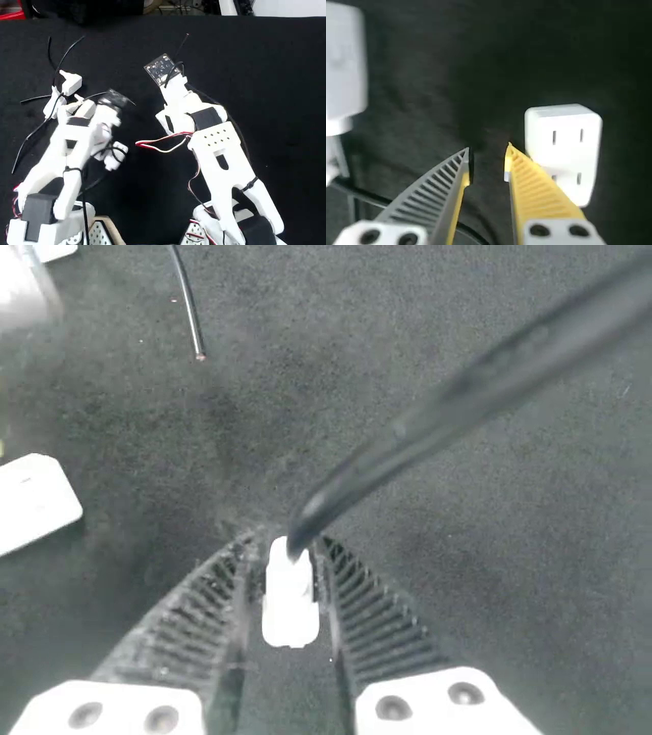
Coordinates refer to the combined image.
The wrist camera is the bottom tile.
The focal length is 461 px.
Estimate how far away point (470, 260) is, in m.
0.233
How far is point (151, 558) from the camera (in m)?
0.206
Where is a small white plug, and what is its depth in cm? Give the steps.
Position in the image: (289, 597)
Edges: (265, 592), (313, 592)
Apparent size = 313 - 265 = 48 px
Real size ≈ 1.2 cm
Depth = focal length × real size / apparent size = 461 × 1.2 / 48 = 11.5 cm
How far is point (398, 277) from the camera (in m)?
0.228
